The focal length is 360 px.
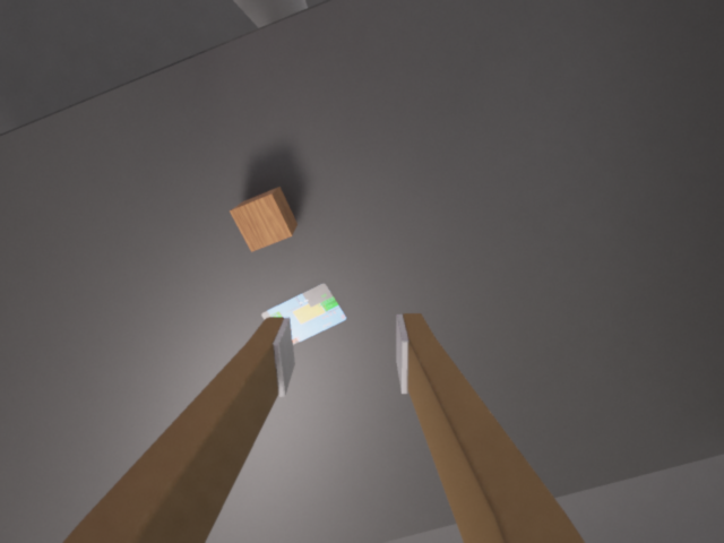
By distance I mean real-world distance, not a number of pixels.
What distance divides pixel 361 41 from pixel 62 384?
1.733ft

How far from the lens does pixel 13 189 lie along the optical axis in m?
0.366

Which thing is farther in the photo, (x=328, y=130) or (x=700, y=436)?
(x=700, y=436)

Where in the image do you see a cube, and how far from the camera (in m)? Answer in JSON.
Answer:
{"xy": [265, 220], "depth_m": 0.343}

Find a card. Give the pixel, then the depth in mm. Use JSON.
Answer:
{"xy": [309, 312], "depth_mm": 429}

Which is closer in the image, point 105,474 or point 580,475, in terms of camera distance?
point 105,474

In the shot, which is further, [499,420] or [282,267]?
[499,420]

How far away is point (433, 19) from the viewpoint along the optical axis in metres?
0.324

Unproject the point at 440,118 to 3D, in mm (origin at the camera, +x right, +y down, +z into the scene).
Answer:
(77, -150, 355)

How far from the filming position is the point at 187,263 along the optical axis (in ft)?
1.317

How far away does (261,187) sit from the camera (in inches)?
14.71

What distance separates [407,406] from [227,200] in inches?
13.52

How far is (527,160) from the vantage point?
373mm

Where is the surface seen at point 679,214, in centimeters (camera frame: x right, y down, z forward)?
(35.0, -6.3, 40.0)

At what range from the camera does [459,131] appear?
0.360 meters

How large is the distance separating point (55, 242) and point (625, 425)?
75.4 cm

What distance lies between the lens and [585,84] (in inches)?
13.70

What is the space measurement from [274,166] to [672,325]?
515 millimetres

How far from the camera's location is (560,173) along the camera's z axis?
379 mm
